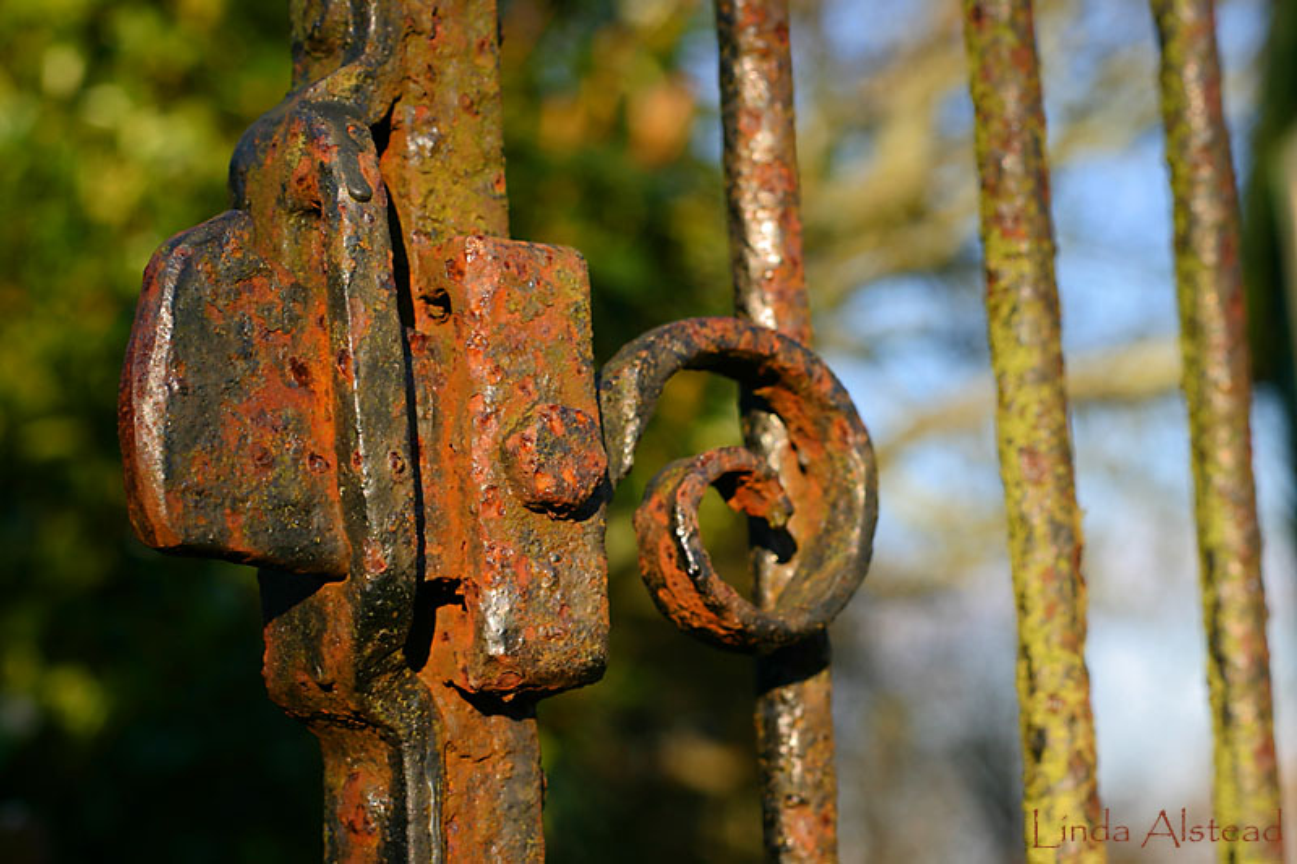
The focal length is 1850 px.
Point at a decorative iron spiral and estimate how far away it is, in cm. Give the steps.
Location: (744, 480)
Edges: (693, 318), (800, 639)
Apparent size = √((800 - 693)² + (639 - 318)²) = 338 px
Physical size ≈ 7.6 cm
Distance from the camera = focal length · physical size / apparent size = 1850 · 7.6 / 338 = 41.6 cm
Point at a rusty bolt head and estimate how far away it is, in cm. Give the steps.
Location: (555, 459)
Edges: (552, 514), (558, 406)
Apparent size = √((558 - 552)² + (514 - 406)²) = 108 px
Physical size ≈ 2.2 cm
Distance from the camera = focal length · physical size / apparent size = 1850 · 2.2 / 108 = 37.7 cm
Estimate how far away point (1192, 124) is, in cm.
53.1
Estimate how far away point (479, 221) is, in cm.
40.1
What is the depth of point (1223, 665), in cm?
52.2
